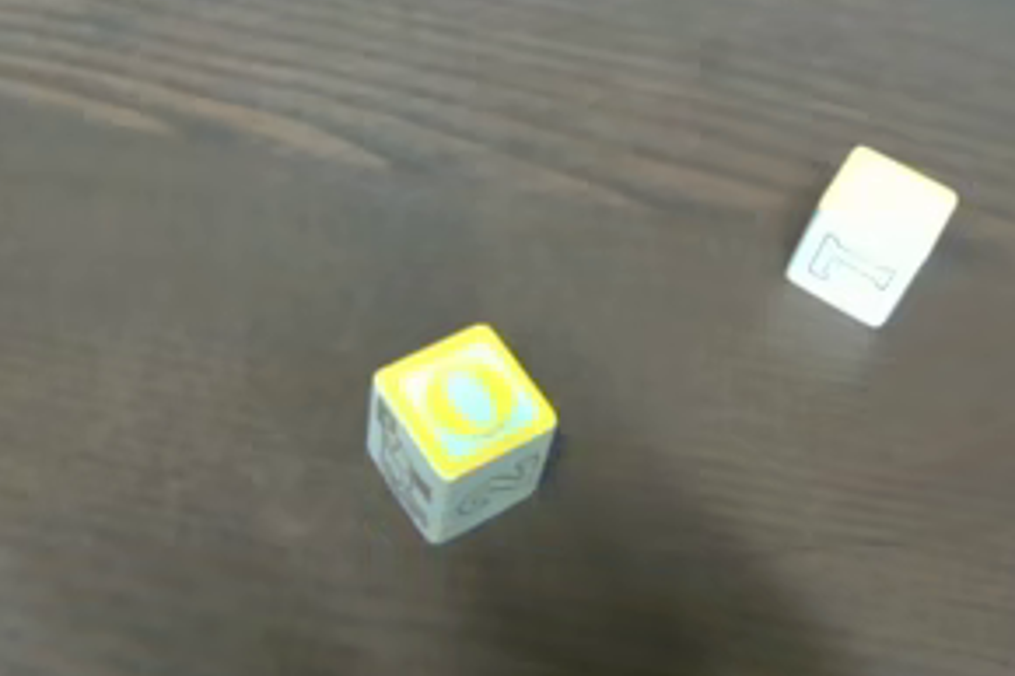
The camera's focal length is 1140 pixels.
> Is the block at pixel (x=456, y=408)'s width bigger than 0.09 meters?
No.
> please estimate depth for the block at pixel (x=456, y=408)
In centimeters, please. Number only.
24.0
